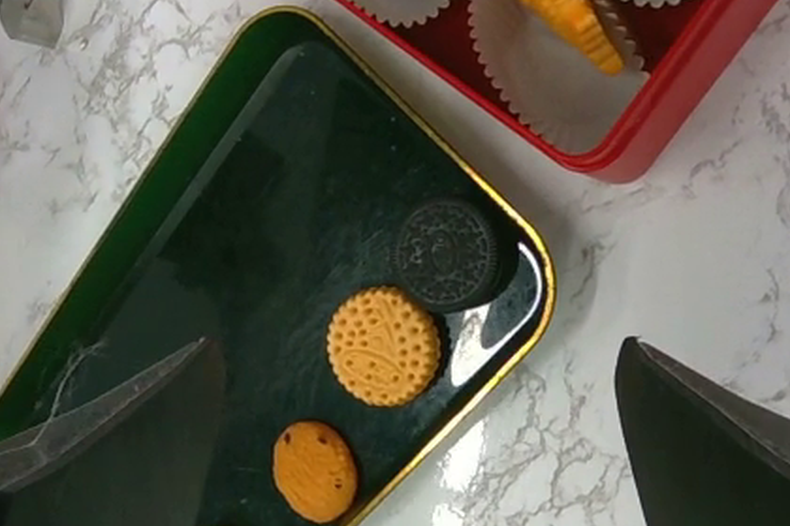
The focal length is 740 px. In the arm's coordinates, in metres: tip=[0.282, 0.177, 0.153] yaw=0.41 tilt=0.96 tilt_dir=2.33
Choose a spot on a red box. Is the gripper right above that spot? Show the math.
Red box: pixel (689, 42)
Where the gripper would land: (583, 320)
Gap right in the image ≈ 0.045 m
Gap up in the image ≈ 0.081 m
Image right, in the arm's axes = (cos(yaw), sin(yaw)) = (cos(0.41), sin(0.41)) = (0.917, 0.399)
Image up, in the arm's axes = (-sin(yaw), cos(yaw)) = (-0.399, 0.917)
Move = gap right × image right + gap up × image up = 0.045 × (0.917, 0.399) + 0.081 × (-0.399, 0.917) = (0.009, 0.092) m
Goal = tip + move = (0.282, 0.177) + (0.009, 0.092) = (0.291, 0.269) m
Length of the move = √(0.009² + 0.092²) = 0.092 m
Lined up (within 0.02 m)? 0.092 ≥ 0.02, so no
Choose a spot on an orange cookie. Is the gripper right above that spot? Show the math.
Orange cookie: pixel (313, 463)
Where the gripper would land: (583, 320)
Gap right in the image ≈ -0.115 m
Gap up in the image ≈ -0.063 m
Image right, in the arm's axes = (cos(yaw), sin(yaw)) = (cos(0.41), sin(0.41)) = (0.917, 0.399)
Image up, in the arm's axes = (-sin(yaw), cos(yaw)) = (-0.399, 0.917)
Move = gap right × image right + gap up × image up = -0.115 × (0.917, 0.399) + (-0.063) × (-0.399, 0.917) = (-0.080, -0.104) m
Goal = tip + move = (0.282, 0.177) + (-0.080, -0.104) = (0.202, 0.073) m
Length of the move = √((-0.080)² + (-0.104)²) = 0.131 m
Lined up (within 0.02 m)? 0.131 ≥ 0.02, so no
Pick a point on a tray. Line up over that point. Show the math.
Tray: pixel (271, 201)
Where the gripper would land: (583, 320)
Gap right in the image ≈ -0.140 m
Gap up in the image ≈ 0.050 m
Image right, in the arm's axes = (cos(yaw), sin(yaw)) = (cos(0.41), sin(0.41)) = (0.917, 0.399)
Image up, in the arm's axes = (-sin(yaw), cos(yaw)) = (-0.399, 0.917)
Move = gap right × image right + gap up × image up = -0.140 × (0.917, 0.399) + 0.050 × (-0.399, 0.917) = (-0.148, -0.010) m
Goal = tip + move = (0.282, 0.177) + (-0.148, -0.010) = (0.134, 0.167) m
Length of the move = √((-0.148)² + (-0.010)²) = 0.148 m
Lined up already (within 0.02 m)? 0.148 ≥ 0.02, so no
